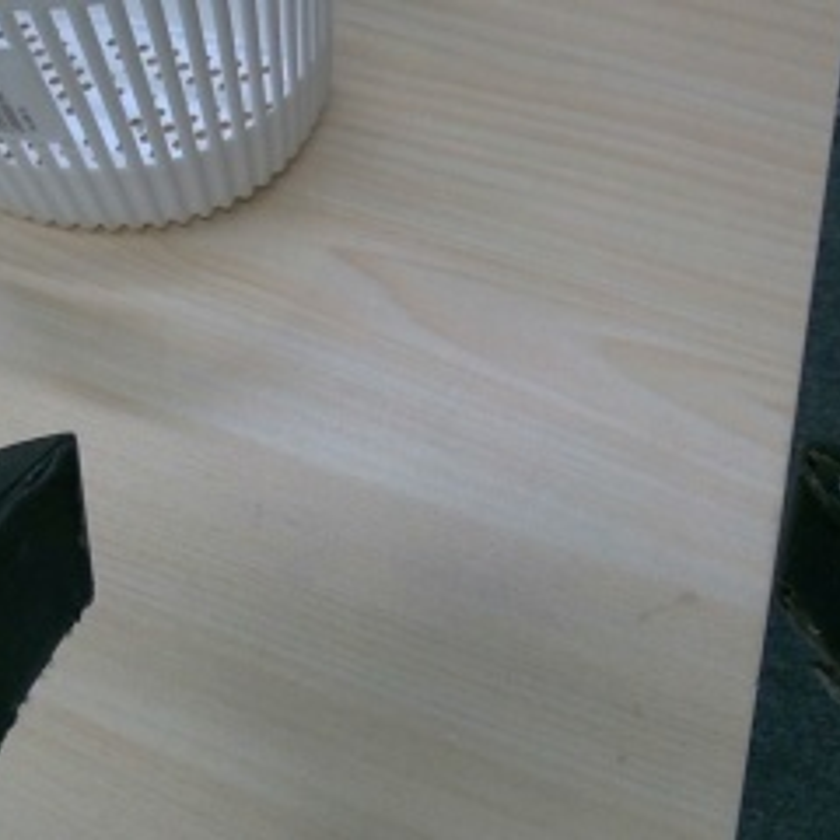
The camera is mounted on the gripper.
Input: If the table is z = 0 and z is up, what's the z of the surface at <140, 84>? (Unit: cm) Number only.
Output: 6.2
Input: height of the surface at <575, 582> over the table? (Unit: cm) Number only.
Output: 0.0
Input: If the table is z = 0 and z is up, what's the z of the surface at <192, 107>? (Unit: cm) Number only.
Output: 4.7
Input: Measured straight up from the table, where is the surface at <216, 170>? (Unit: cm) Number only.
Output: 2.3
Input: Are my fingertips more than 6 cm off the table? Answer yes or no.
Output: yes
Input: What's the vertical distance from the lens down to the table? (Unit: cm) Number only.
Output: 19.9
